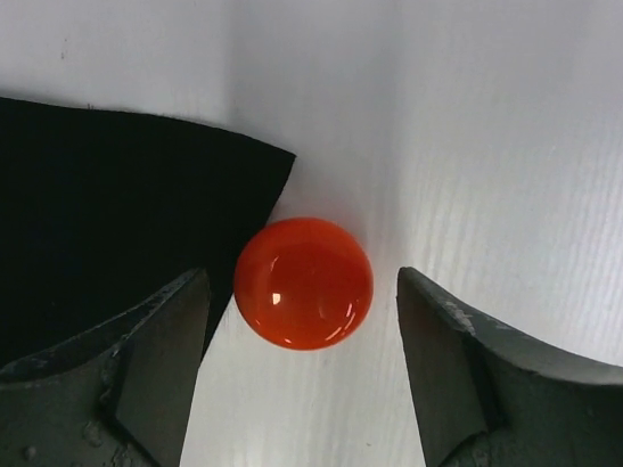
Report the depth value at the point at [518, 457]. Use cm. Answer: 6.7
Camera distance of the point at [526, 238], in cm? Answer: 16.1
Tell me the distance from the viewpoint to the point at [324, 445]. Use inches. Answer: 7.7
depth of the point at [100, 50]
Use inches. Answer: 5.7
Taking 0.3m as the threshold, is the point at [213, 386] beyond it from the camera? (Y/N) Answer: N
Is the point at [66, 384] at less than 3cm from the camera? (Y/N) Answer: N
